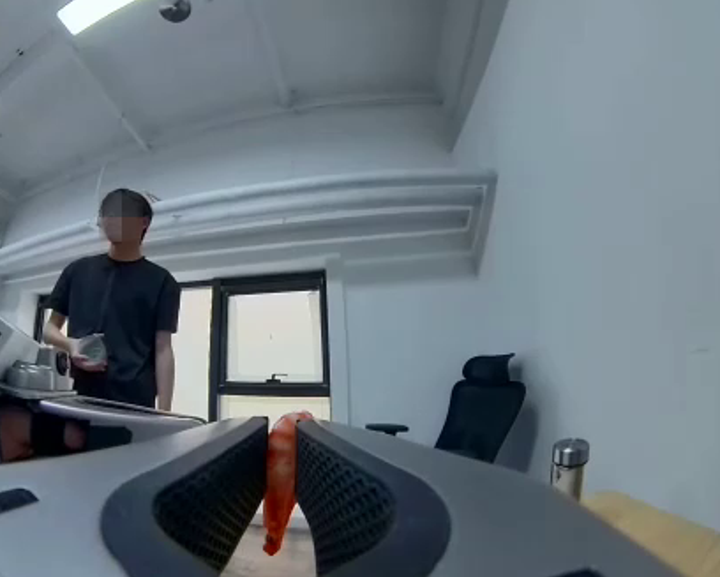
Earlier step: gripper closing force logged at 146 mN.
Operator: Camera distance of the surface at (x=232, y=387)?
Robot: 6.0 feet
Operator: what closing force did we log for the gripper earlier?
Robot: The logged closing force was 146 mN.
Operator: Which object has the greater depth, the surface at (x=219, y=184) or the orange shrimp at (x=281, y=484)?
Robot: the surface at (x=219, y=184)
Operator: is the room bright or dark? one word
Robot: Bright
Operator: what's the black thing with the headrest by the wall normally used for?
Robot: Sitting at a desk
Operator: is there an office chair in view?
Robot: Yes, there's a black office chair near the right wall.
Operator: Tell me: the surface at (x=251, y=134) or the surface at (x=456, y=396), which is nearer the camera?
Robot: the surface at (x=456, y=396)
